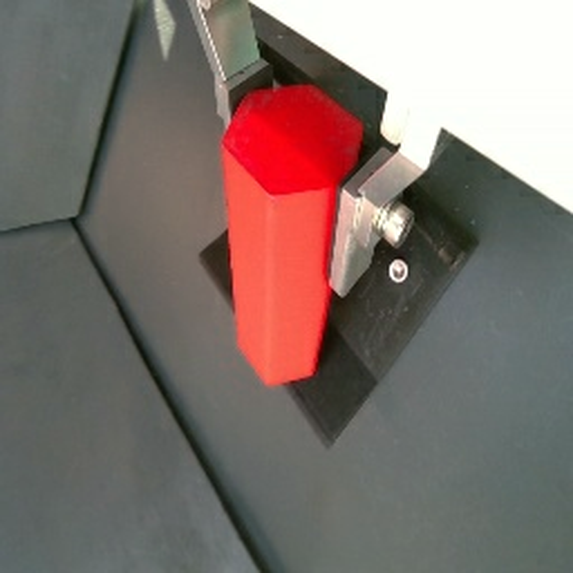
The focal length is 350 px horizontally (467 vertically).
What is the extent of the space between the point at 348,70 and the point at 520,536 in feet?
0.68

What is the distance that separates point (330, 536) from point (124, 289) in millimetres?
242

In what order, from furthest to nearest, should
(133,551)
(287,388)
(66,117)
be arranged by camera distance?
(66,117) → (133,551) → (287,388)

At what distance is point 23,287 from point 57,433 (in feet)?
0.40

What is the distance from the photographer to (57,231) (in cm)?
36.3

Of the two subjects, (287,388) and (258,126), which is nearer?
(258,126)

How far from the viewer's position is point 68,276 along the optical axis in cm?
34.4

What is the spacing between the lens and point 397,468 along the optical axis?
0.669ft

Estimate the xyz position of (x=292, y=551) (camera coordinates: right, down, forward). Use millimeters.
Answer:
(9, 144, 251)

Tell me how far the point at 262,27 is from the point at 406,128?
169mm

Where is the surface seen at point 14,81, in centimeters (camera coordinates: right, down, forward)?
(-23.0, -13.3, 29.9)

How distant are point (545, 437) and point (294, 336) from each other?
12.5 centimetres

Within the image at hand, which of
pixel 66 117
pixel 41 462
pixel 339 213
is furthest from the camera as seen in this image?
pixel 66 117

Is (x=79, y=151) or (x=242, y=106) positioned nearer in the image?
(x=242, y=106)

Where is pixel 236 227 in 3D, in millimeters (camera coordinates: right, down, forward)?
(-17, -18, 138)

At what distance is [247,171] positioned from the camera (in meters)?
0.12

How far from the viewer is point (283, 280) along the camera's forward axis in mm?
136

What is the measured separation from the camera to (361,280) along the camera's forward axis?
0.20 meters

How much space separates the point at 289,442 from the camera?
0.24m

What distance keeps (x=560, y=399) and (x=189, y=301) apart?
0.795ft

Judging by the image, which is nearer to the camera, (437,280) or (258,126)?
(258,126)

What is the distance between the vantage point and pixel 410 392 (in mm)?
197

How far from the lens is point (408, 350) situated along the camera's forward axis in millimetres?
195
